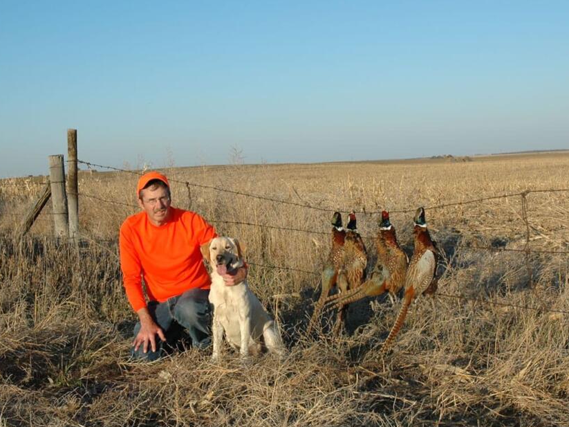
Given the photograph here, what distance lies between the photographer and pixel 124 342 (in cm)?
499

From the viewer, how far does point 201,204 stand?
31.1 ft

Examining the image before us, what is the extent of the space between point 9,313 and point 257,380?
2.60 meters

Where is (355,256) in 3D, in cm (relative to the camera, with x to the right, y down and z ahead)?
(59, 36, 527)

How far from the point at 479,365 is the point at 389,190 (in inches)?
392

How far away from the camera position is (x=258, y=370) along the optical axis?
13.6 ft

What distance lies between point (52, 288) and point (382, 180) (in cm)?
1210

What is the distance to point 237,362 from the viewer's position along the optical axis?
14.3 feet

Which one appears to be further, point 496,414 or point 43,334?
point 43,334

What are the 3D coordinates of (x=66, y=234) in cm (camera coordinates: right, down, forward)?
(-255, 25, 747)

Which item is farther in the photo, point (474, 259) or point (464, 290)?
point (474, 259)

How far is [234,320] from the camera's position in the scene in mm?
4453

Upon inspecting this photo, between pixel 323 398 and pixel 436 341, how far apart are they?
1299mm

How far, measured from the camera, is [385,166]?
53.7m

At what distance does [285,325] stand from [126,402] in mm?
2031

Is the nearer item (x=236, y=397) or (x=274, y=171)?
(x=236, y=397)

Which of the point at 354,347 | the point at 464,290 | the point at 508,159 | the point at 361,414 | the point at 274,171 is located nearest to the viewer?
the point at 361,414

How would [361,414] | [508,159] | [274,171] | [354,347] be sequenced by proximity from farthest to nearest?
[508,159] > [274,171] > [354,347] > [361,414]

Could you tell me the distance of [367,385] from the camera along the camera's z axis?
412 centimetres

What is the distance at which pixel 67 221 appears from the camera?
24.8 feet

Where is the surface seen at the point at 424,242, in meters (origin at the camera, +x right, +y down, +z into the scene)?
(1.05, 0.22, 4.75)

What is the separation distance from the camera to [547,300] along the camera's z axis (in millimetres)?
5456

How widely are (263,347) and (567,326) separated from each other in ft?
7.63
